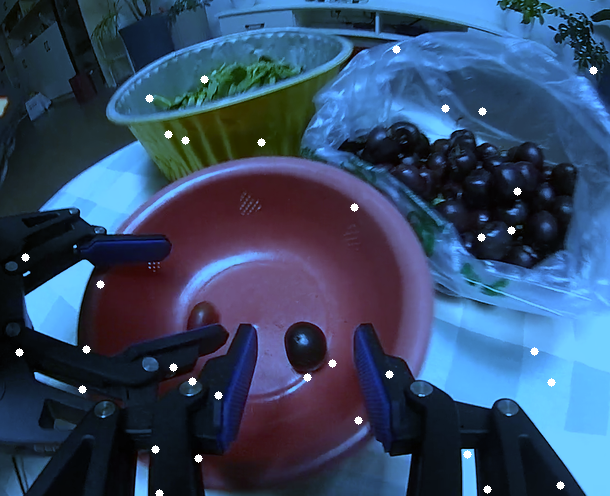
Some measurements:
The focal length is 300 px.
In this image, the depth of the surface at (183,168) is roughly 9.1 inches.
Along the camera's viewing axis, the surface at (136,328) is 6.5 inches out.
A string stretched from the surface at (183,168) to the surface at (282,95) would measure 4.1 inches.
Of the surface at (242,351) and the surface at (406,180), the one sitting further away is the surface at (406,180).
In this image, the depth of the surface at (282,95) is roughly 7.5 inches.
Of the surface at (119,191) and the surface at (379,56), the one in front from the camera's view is the surface at (379,56).
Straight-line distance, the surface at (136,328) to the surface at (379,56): 9.9 inches.
